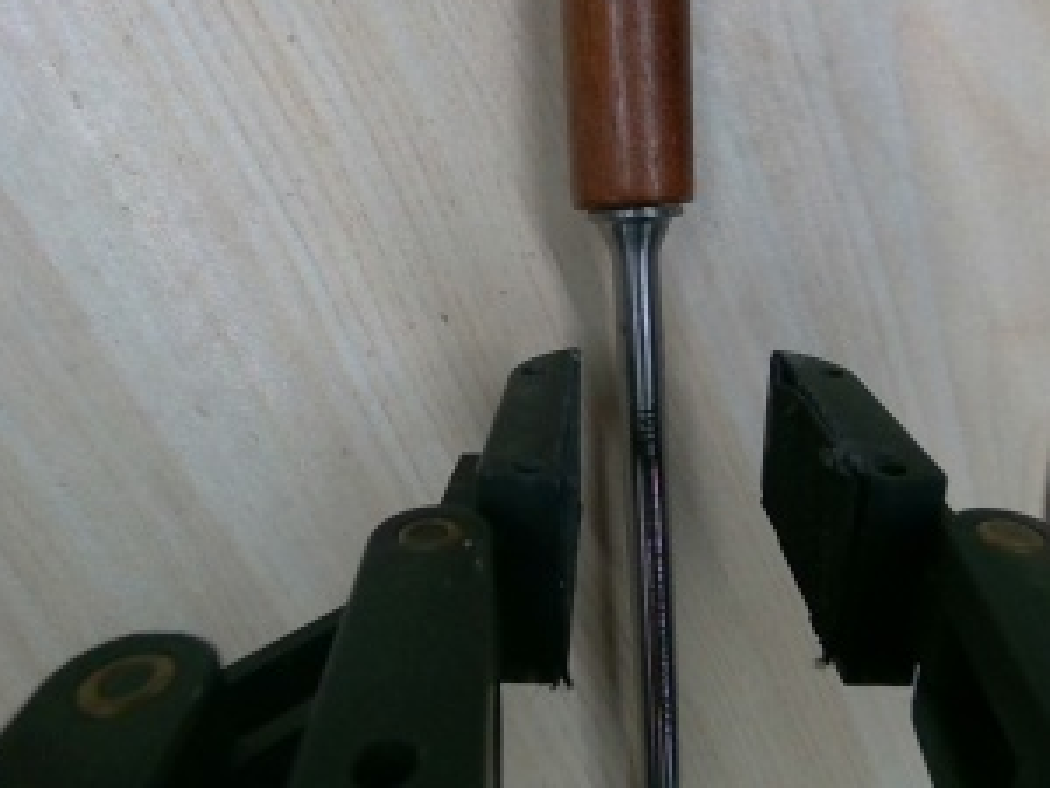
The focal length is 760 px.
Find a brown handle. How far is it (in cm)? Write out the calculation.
Position in the image: (628, 12)
Opposite edges: (567, 79), (686, 76)
Apparent span = sqrt((686 - 567)^2 + (79 - 76)^2) = 119 px
Actual span ≈ 1.6 cm
Depth = focal length * actual span / apparent span = 760 * 1.6 / 119 = 10.2 cm
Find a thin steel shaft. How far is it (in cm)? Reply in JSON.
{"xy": [638, 225], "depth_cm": 10.4}
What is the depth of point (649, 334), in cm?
9.2
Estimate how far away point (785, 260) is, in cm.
12.9
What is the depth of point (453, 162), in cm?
11.6
